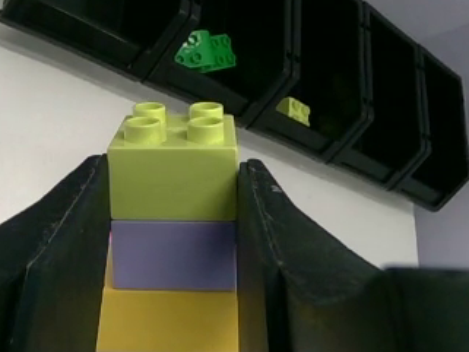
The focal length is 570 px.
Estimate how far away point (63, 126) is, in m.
0.418
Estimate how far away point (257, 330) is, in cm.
8.2
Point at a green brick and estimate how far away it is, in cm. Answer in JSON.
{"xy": [173, 164], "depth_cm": 13.7}
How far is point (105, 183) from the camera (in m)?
0.135
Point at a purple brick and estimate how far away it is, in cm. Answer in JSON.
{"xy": [157, 254], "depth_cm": 14.2}
